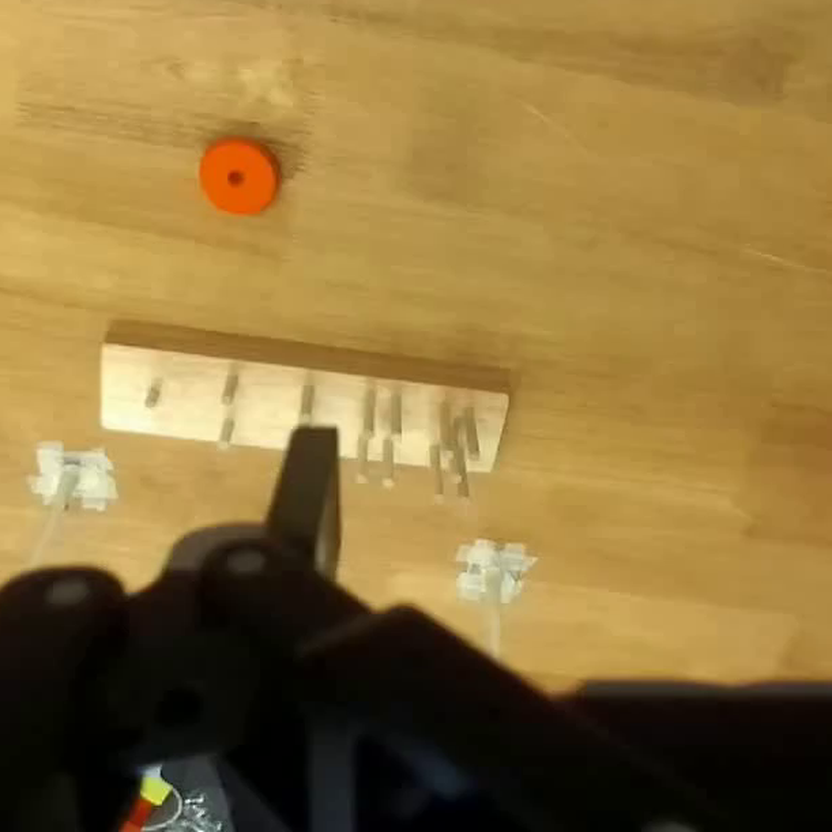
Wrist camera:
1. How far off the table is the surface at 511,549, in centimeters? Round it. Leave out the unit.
0
